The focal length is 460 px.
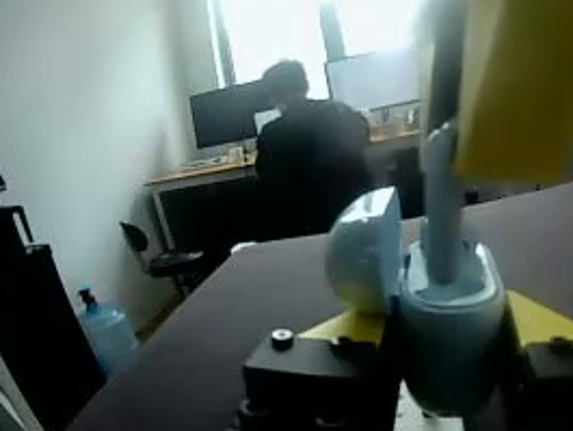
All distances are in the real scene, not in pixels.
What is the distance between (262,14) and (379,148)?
143.7cm

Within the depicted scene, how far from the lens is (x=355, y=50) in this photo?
2.733m

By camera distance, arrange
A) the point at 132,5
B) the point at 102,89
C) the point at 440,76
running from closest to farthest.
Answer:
the point at 440,76
the point at 102,89
the point at 132,5

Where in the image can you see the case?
[450,319]

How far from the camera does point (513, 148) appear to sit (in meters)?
0.068

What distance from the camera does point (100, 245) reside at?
231.7cm

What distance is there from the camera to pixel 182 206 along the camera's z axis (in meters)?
2.908

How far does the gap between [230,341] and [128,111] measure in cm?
243.1

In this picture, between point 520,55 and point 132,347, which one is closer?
point 520,55

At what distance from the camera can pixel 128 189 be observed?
2570 mm

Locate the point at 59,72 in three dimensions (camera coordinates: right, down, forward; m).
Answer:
(-1.244, -0.632, 2.101)

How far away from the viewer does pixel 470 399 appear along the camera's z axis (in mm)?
99

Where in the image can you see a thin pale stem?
(442, 217)

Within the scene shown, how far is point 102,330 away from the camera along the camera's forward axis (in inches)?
66.87

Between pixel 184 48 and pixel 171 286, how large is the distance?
161.5cm

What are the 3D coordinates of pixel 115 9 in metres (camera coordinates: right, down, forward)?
(-1.145, -1.146, 2.490)

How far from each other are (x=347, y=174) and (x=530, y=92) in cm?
172.3

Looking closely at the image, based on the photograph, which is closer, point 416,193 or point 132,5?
point 416,193

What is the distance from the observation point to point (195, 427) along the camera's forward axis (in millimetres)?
339
